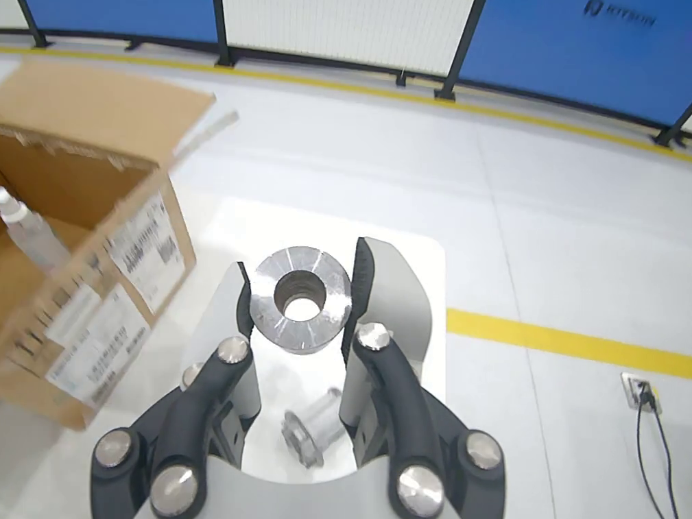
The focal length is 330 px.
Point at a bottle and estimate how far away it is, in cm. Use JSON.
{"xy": [25, 232], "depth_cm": 34.8}
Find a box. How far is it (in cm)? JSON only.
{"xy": [110, 300], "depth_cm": 31.2}
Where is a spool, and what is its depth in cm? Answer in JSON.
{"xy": [313, 430], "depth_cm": 30.1}
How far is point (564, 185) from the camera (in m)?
1.61
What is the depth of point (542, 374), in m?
1.01
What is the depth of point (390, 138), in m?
1.76
